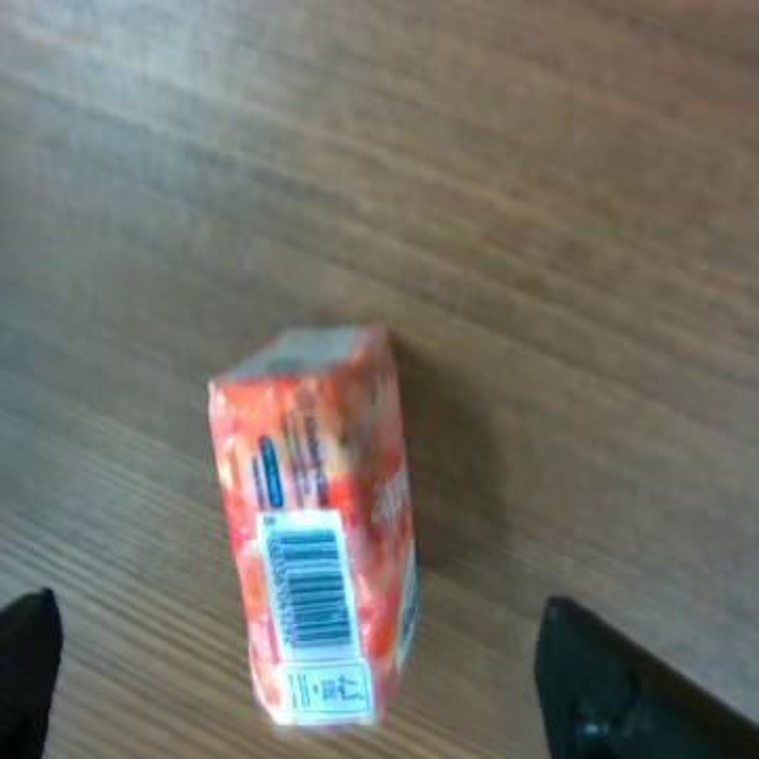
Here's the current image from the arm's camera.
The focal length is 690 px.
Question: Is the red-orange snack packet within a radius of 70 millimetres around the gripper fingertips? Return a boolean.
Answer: true

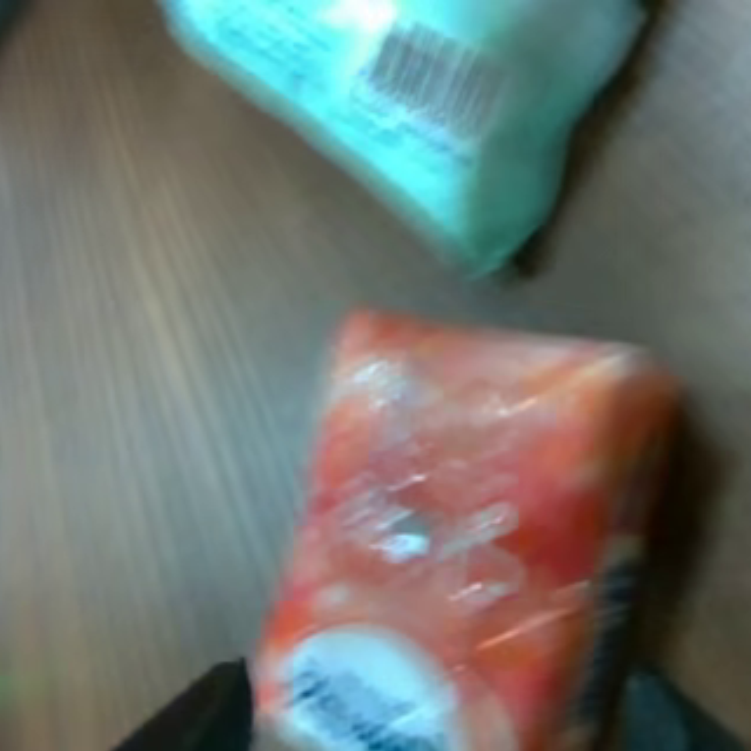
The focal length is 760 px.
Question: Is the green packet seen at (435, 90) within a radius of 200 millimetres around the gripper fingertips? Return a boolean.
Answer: true

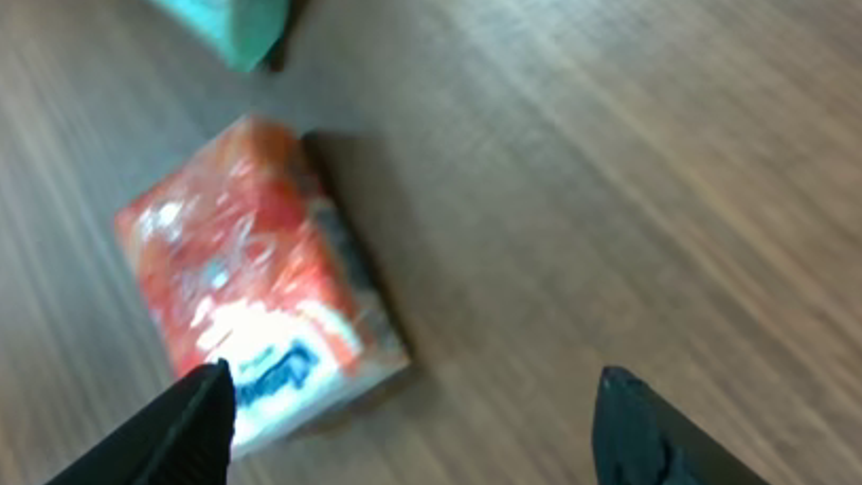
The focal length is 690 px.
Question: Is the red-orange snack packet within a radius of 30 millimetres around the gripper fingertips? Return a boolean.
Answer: false

